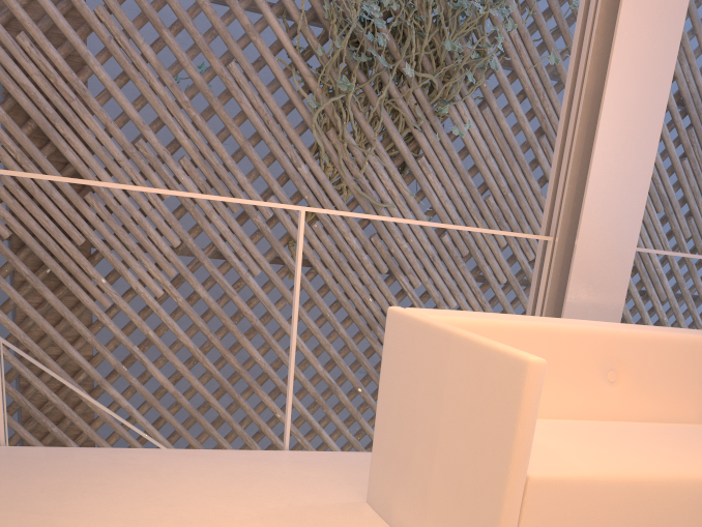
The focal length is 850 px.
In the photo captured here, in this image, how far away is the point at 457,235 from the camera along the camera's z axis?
3600 millimetres

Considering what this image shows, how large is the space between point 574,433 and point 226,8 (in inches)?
146

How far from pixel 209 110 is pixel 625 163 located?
1690 mm

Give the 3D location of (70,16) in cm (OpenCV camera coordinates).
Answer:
(-85, -69, 307)

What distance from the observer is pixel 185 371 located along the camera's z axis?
3182 mm

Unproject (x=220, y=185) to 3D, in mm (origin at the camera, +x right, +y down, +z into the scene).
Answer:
(-442, -236, 3193)

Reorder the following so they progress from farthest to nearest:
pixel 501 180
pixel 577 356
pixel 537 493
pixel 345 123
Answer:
pixel 501 180, pixel 345 123, pixel 577 356, pixel 537 493

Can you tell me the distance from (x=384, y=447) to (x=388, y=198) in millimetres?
2073

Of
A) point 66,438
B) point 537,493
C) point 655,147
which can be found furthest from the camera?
point 66,438

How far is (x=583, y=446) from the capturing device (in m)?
1.21

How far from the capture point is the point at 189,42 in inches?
181

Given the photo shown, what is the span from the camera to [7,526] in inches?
48.7

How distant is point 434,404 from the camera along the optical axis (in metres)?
1.29

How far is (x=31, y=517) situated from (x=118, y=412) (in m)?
3.39

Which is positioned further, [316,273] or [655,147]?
[316,273]

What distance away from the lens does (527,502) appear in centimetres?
106

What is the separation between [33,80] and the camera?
2.96 m

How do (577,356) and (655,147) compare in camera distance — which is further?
(655,147)

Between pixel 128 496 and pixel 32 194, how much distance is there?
5.71ft

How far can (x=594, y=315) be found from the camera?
6.35ft

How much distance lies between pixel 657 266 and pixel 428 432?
304 cm

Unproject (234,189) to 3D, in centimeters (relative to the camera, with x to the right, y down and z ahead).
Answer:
(-40, -23, 322)

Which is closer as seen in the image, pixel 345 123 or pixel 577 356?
pixel 577 356
